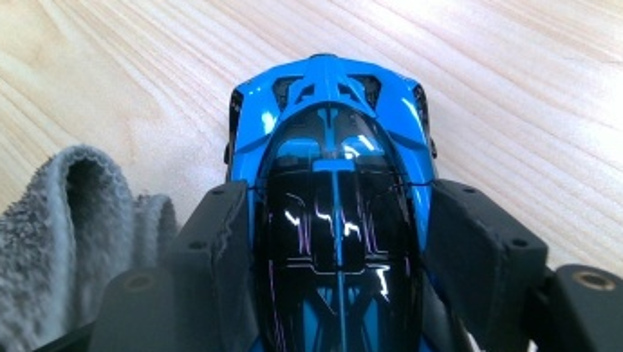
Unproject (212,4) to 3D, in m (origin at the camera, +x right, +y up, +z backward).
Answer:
(-0.050, 0.086, -0.197)

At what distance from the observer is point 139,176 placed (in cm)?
14.9

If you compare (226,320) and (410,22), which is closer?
(226,320)

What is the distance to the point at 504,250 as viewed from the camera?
6.7 centimetres

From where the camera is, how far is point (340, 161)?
4.31 inches

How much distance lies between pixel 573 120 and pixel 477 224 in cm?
11.6

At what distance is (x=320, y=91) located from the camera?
0.139 meters

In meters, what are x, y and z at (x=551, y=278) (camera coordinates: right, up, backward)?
(0.040, -0.017, -0.065)

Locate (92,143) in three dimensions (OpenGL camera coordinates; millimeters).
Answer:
(-88, 13, -157)

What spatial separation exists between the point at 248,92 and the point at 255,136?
1.8 centimetres

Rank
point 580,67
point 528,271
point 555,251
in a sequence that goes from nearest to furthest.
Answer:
point 528,271 < point 555,251 < point 580,67

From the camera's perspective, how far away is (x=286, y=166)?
0.116 metres

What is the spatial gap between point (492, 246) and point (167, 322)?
0.054 metres

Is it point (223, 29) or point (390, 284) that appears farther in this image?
point (223, 29)

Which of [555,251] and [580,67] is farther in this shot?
[580,67]

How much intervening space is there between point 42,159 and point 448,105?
0.165 meters

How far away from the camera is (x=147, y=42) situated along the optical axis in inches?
7.27

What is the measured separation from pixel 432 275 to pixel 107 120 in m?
0.142

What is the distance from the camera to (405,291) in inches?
3.62

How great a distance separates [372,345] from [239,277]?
3.6cm

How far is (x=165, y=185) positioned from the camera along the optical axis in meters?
0.147

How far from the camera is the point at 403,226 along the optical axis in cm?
9.0

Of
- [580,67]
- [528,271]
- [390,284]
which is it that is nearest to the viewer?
[528,271]
